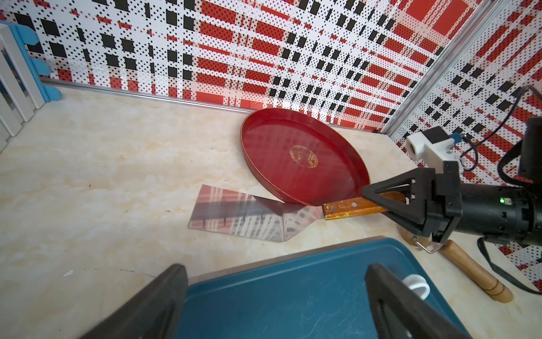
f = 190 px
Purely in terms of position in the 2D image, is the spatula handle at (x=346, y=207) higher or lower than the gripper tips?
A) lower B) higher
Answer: B
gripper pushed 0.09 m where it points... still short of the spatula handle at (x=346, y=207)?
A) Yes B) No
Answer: A
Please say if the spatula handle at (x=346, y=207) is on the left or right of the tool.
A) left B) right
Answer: B
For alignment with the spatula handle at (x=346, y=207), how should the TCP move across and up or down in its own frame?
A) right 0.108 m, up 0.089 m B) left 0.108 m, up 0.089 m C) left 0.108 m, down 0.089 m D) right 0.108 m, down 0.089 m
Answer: D
